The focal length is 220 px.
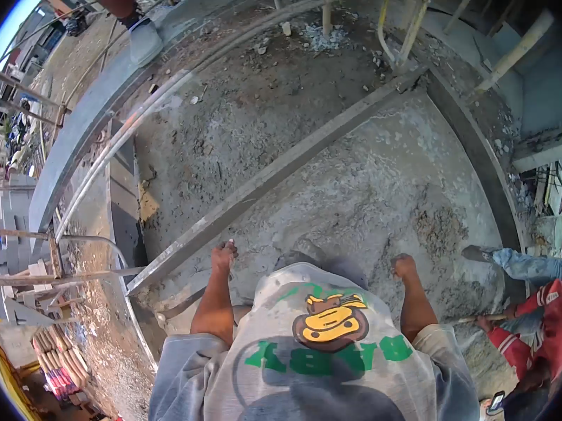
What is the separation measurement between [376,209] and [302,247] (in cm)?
45.8

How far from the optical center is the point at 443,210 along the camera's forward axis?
93.6cm

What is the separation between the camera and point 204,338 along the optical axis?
298 millimetres

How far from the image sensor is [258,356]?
20.3 cm

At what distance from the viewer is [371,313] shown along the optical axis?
272 mm

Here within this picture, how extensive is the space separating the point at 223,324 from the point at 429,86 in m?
1.472

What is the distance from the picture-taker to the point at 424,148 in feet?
3.259

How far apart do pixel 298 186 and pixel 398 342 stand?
0.994 m

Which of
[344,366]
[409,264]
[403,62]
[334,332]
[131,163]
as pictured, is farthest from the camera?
[131,163]

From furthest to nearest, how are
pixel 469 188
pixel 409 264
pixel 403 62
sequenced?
pixel 469 188, pixel 403 62, pixel 409 264

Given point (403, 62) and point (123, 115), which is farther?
point (123, 115)

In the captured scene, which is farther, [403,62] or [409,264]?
[403,62]

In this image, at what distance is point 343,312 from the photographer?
0.281m

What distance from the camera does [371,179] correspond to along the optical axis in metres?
1.069

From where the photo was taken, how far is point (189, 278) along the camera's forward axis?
3.974ft

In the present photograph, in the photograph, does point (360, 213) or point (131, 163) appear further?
point (131, 163)

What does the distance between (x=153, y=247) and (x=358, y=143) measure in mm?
1480

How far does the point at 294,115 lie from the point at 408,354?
131.5 centimetres

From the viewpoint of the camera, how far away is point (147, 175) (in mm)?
1370

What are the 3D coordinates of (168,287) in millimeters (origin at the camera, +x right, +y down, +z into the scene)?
(-733, 502, 1213)

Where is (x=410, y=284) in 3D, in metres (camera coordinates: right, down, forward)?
(0.328, 0.188, 0.453)

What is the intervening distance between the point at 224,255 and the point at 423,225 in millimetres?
1003

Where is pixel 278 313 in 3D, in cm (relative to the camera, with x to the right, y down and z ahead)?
(-0.3, 15.0, 29.3)
